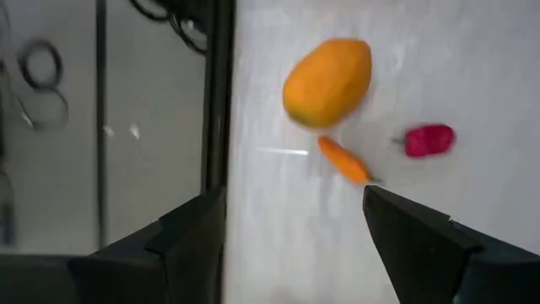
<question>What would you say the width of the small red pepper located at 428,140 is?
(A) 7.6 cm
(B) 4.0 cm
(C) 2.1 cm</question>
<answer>C</answer>
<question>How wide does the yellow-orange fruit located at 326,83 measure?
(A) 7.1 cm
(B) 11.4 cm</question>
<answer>A</answer>
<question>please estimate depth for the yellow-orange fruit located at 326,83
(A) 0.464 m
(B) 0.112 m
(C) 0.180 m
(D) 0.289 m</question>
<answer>C</answer>
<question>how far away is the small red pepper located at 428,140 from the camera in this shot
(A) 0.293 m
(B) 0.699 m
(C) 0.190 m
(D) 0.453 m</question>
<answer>C</answer>
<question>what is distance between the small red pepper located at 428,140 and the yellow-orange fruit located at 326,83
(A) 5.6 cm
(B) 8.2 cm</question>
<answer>B</answer>
